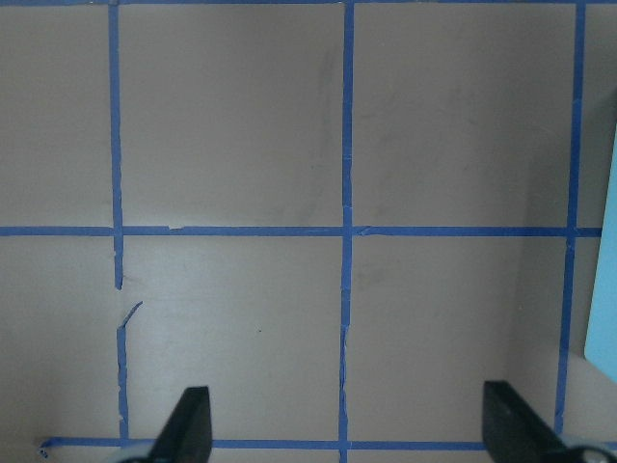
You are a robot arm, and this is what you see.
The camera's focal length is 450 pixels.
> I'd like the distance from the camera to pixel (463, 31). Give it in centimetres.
Roughly 45.7 cm
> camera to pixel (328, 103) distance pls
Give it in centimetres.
Roughly 46.6 cm
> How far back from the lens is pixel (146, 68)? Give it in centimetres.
Roughly 46.5 cm
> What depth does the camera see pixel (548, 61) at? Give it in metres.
Roughly 0.459 m
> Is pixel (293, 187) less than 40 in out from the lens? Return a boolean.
True
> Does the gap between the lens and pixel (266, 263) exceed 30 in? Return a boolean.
False
